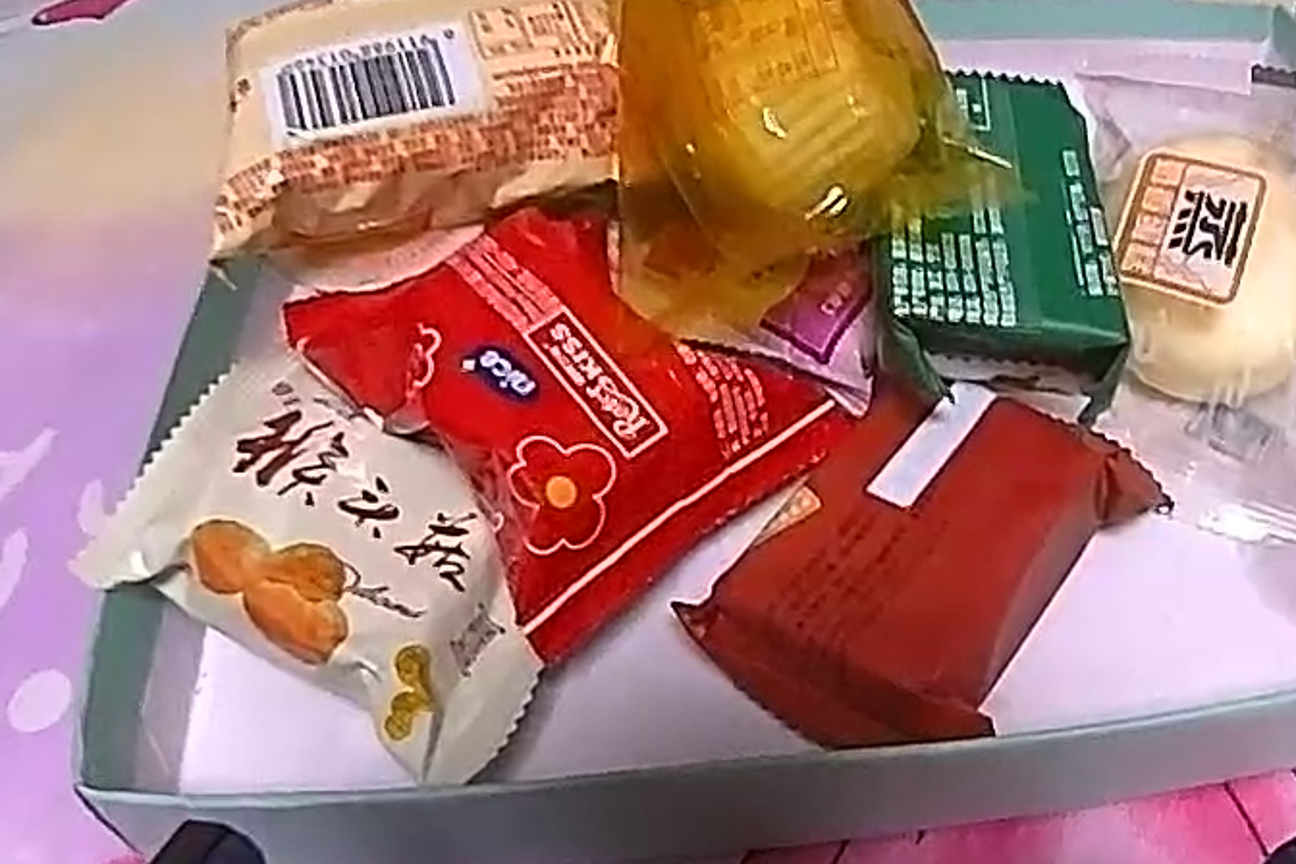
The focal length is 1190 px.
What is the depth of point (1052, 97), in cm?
22.2
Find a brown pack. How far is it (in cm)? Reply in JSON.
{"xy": [905, 562], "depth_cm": 18.5}
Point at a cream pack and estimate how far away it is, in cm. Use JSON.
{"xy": [307, 562], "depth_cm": 18.3}
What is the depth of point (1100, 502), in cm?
20.4
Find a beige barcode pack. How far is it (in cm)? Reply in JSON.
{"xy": [404, 118], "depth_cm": 20.1}
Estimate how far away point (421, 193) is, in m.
0.21
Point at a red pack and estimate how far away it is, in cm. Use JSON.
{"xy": [577, 417], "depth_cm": 19.1}
